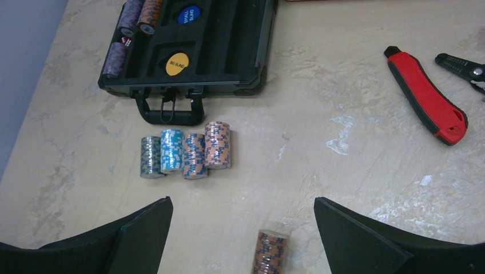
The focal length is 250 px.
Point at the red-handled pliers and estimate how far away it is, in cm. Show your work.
Location: (426, 94)
Edge pixels: (384, 51), (462, 138)
Size in pixels = √((462 − 384)² + (138 − 51)²) = 117 px
Actual size ≈ 15.7 cm
Depth = focal length × actual size / size in pixels = 250 × 15.7 / 117 = 33.5 cm
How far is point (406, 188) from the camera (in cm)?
31.1
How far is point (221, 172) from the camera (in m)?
0.402
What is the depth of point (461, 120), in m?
0.294
